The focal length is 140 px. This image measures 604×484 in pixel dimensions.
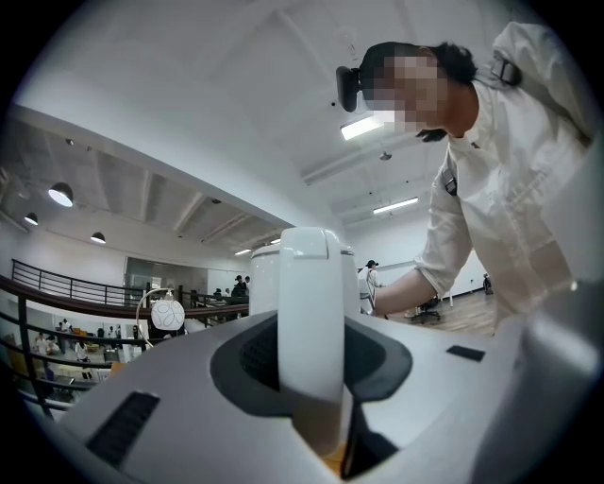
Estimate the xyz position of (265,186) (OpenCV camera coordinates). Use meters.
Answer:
(-0.572, -0.810, 2.015)

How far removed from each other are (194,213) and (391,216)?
6323mm

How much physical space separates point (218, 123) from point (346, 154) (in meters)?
2.380

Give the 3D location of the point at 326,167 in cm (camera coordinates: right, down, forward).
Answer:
(46.5, -153.7, 278.5)

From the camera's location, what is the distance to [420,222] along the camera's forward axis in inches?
156.24

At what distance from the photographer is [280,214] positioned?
2.161 meters

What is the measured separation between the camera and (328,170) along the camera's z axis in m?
2.879

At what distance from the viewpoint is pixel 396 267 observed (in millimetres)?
4197

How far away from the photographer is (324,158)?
2.728 metres

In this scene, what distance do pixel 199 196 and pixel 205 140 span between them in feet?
8.712

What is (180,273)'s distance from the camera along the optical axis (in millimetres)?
4497

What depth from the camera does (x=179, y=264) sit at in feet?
14.425

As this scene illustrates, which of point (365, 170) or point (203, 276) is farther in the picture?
point (203, 276)

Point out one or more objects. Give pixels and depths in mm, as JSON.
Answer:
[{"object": "handle", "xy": [316, 303], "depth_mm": 77}]

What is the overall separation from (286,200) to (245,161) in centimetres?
92.5

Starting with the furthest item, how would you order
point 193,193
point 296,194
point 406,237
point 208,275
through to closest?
point 208,275
point 406,237
point 193,193
point 296,194

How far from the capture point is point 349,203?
4187mm

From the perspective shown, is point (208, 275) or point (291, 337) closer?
point (291, 337)
